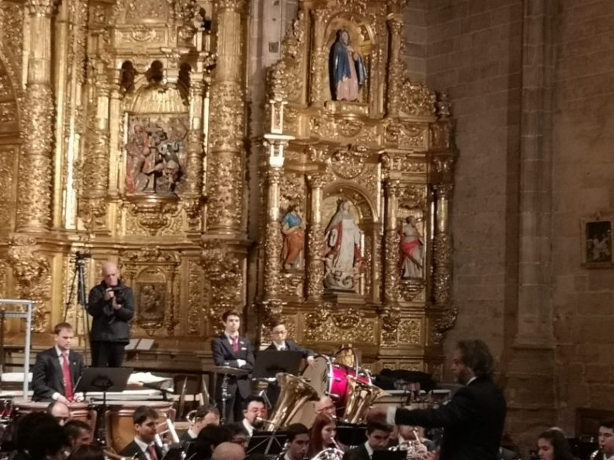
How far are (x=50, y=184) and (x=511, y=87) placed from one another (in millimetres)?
6631

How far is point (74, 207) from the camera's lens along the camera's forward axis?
18.0m

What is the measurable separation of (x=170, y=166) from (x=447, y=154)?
4065 millimetres

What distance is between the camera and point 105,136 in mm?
18509

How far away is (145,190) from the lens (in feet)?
61.2

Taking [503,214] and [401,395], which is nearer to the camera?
[401,395]

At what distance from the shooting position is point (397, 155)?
19.2 m

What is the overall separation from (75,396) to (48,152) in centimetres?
631

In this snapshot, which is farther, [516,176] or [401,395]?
[516,176]

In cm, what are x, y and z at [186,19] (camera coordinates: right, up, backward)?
(-170, 299, -1852)

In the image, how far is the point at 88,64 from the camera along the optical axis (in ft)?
60.4

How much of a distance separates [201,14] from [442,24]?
153 inches

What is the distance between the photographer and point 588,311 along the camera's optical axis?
17610mm

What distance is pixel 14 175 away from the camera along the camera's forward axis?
703 inches

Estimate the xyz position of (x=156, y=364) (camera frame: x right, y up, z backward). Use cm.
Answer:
(-208, -187, -1807)

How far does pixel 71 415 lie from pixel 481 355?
4577mm

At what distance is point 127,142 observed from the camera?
61.5ft

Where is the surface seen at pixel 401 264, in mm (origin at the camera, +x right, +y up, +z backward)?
(1398, -515, -19329)

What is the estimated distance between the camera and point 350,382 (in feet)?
45.9

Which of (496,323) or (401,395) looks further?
(496,323)

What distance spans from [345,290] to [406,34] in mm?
4146
